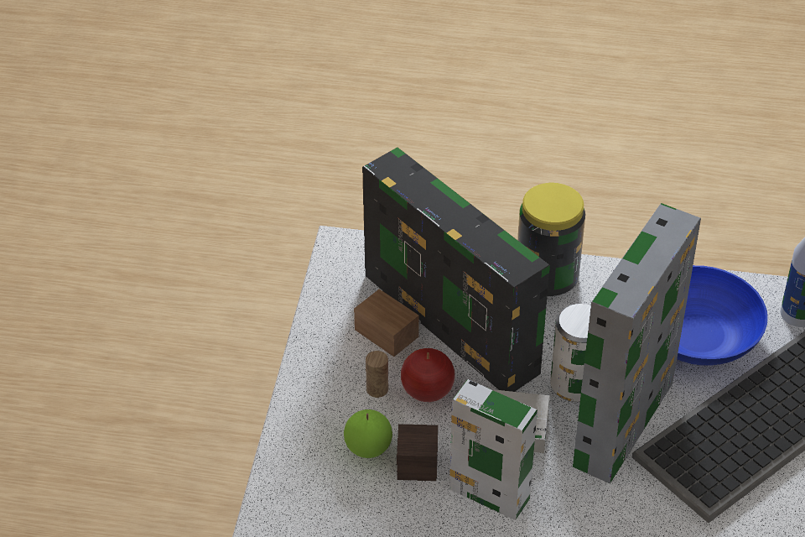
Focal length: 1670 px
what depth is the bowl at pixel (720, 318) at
Maybe 7.4 ft.
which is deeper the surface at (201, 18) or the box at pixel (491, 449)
The surface at (201, 18) is more distant.
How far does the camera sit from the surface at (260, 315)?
10.6 ft or so.
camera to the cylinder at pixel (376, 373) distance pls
Estimated at 7.0 ft.
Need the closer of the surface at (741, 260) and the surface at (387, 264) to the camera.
Should be the surface at (387, 264).
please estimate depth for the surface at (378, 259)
Close to 7.4 ft.
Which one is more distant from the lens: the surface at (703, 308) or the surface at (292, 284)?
The surface at (292, 284) is deeper.
